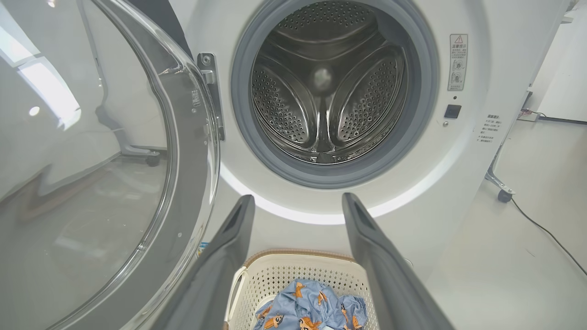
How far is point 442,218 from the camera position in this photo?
45.5cm

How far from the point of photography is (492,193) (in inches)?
41.31

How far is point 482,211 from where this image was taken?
0.916 metres

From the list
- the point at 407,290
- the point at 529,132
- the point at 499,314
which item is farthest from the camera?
the point at 529,132

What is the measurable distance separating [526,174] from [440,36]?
4.905 feet

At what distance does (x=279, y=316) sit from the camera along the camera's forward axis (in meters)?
0.454

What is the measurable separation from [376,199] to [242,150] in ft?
0.941

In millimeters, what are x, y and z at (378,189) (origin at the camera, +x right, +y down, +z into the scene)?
(171, 28, 456)

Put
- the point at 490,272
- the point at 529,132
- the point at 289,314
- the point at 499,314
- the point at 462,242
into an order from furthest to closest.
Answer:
1. the point at 529,132
2. the point at 462,242
3. the point at 490,272
4. the point at 499,314
5. the point at 289,314

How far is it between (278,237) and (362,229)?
436 millimetres

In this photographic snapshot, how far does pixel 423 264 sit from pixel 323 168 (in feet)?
1.118

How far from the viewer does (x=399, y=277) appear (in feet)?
0.223

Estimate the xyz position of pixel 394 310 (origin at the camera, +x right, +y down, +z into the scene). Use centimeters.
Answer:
(2.8, 3.7, 6.2)

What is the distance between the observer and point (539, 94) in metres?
2.364

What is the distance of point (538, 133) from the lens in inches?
80.95

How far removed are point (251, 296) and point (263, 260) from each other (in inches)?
3.19

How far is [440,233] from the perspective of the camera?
0.474 metres

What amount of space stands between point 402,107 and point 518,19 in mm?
186

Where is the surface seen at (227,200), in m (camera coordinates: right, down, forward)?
(-0.134, 0.050, 0.457)

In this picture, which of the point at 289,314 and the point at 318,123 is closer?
the point at 289,314

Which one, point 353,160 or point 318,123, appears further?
point 318,123

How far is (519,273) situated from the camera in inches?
25.57

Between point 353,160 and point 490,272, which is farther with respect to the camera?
point 490,272
